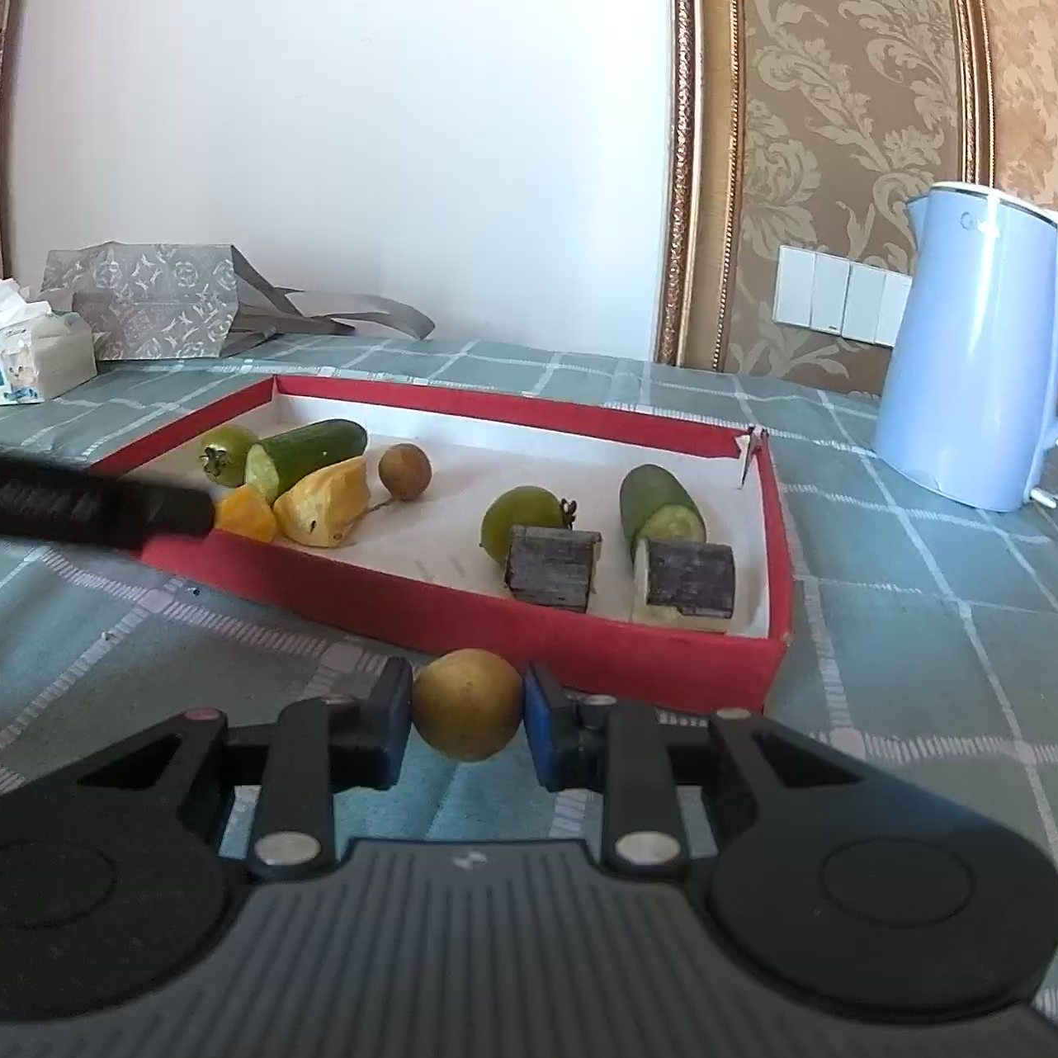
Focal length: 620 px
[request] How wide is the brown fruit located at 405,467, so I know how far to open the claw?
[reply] 2.7 cm
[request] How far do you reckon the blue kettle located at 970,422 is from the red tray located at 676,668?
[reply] 34.8 cm
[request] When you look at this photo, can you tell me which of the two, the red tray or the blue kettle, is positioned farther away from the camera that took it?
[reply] the blue kettle
